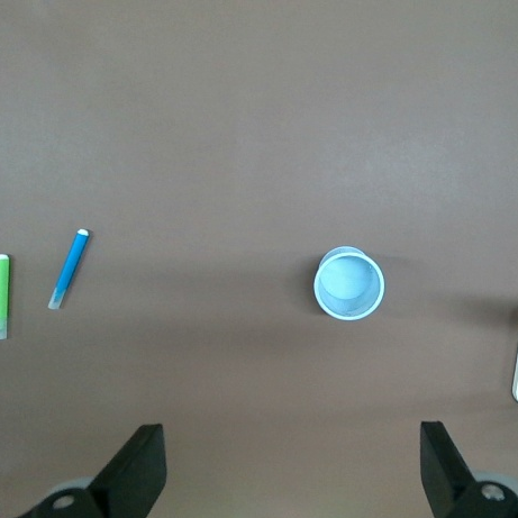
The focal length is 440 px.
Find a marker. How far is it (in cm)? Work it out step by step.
Pixel: (80, 241)
Edges: (52, 308), (85, 229)
Size in the image = √((85 - 52)² + (308 - 229)²) = 86 px
Physical size ≈ 13.5 cm
Distance = focal length · physical size / size in the image = 440 · 13.5 / 86 = 69.1 cm
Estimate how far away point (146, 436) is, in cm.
13.7
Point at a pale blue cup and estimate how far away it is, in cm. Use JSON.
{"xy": [350, 280], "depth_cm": 65.1}
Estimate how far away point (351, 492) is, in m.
0.706
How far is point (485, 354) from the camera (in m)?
0.672
